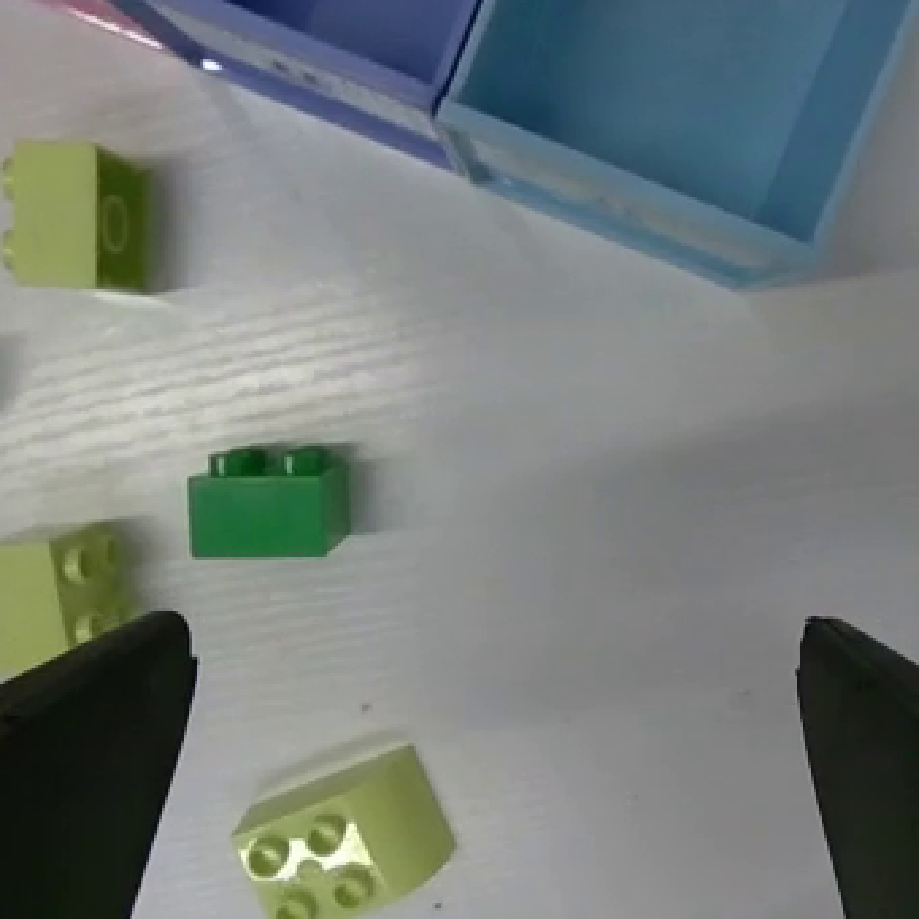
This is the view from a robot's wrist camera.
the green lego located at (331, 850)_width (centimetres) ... 3.4
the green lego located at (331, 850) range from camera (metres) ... 0.264
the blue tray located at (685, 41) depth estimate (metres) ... 0.254
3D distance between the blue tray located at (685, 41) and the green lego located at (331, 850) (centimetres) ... 21.6
